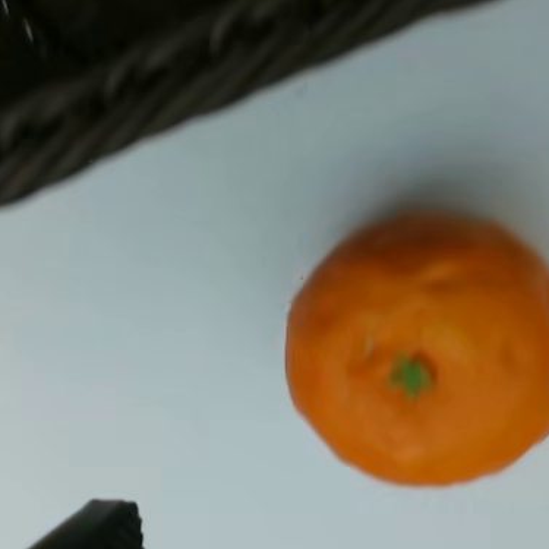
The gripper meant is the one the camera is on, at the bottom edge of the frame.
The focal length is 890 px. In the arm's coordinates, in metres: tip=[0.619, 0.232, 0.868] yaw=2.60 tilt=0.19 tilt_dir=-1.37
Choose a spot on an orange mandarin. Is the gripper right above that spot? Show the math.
Orange mandarin: at (429, 347)
Where the gripper would land: (462, 349)
Offset right in the image ≈ -0.007 m
Offset up in the image ≈ 0.000 m
Image right, in the arm's axes = (cos(yaw), sin(yaw)) = (cos(2.60), sin(2.60)) = (-0.857, 0.516)
Image up, in the arm's axes = (-sin(yaw), cos(yaw)) = (-0.516, -0.857)
Move = offset right × image right + offset up × image up = -0.007 × (-0.857, 0.516) + 0.000 × (-0.516, -0.857) = (0.006, -0.004) m
Goal = tip + move = (0.619, 0.232) + (0.006, -0.004) = (0.625, 0.228) m
Length of the move = √(0.006² + (-0.004)²) = 0.007 m
Lined up (within 0.02 m)? 0.007 < 0.02, so yes
